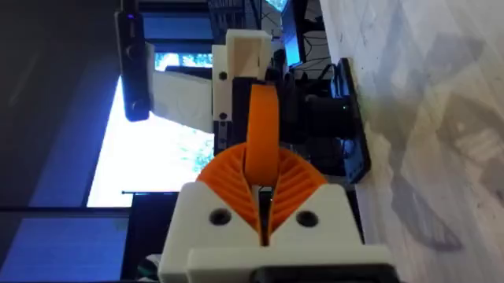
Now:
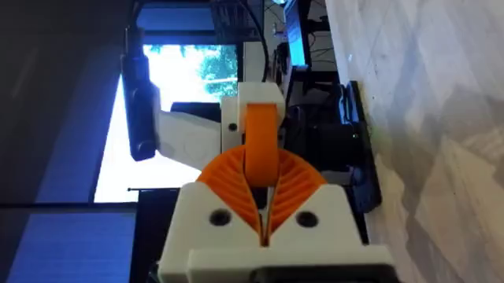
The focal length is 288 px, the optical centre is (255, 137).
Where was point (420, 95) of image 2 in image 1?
[404, 51]
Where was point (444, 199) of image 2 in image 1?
[428, 143]
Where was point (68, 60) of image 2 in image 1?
[68, 66]
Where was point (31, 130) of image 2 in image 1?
[27, 134]
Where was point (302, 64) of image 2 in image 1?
[297, 62]
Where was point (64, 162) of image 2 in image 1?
[58, 166]
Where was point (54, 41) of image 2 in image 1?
[55, 46]
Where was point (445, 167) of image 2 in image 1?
[428, 112]
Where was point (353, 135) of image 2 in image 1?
[344, 106]
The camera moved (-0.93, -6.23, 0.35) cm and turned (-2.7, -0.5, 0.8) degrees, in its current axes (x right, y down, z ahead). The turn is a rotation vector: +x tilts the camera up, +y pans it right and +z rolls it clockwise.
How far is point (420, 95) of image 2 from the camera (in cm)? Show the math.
Match in image 1: (404, 51)
Lens distortion: small
Without the rotation = (404, 51) rotated by (2.7, 0.5, -0.8) degrees = (408, 33)
Disparity in y = 33 - 95 = -62 px
Pixels from centre = 33 - 137 = -104 px
Depth = (focal length · move down - pixels from centre · move ahead) / disparity = (288 · (-6.23) - (-104) · 0.35) / (-62) = (-1794.24 - (-36.4)) / (-62) = -1757.84 / (-62) = 28.4 cm
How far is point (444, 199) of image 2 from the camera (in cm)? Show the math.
Match in image 1: (428, 143)
Lens distortion: small
Without the rotation = (428, 143) rotated by (2.7, 0.5, -0.8) degrees = (431, 127)
Disparity in y = 127 - 199 = -72 px
Pixels from centre = 127 - 137 = -10 px
Depth = (focal length · move down - pixels from centre · move ahead) / disparity = (288 · (-6.23) - (-10) · 0.35) / (-72) = (-1794.24 - (-3.5)) / (-72) = -1790.74 / (-72) = 24.9 cm
